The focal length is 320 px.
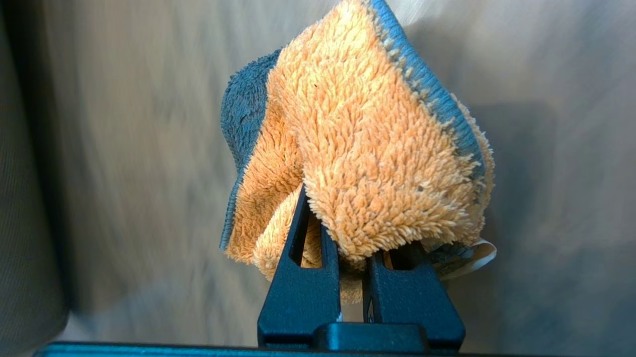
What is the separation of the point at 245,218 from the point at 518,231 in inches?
3.87

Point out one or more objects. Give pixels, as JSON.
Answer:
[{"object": "cloth", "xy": [368, 148]}]

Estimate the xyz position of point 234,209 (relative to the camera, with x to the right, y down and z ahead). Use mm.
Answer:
(-32, 11, 124)

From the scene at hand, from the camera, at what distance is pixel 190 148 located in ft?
0.63

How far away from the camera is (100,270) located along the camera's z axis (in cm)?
33.8

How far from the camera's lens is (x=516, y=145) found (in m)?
0.10

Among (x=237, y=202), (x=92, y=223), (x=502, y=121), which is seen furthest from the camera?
(x=92, y=223)

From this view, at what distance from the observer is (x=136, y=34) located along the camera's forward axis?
0.595 feet

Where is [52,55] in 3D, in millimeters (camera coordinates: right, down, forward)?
(-199, -94, 239)

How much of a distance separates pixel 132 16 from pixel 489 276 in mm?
219

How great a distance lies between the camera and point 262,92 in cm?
11.5

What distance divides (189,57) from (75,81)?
13.4 centimetres

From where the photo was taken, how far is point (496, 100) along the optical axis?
0.10 metres

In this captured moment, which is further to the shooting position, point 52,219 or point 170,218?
point 52,219

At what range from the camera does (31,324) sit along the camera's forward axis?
360mm

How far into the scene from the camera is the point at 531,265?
11.1 cm

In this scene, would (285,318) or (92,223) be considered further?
(92,223)

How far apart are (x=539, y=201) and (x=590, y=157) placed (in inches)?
0.74
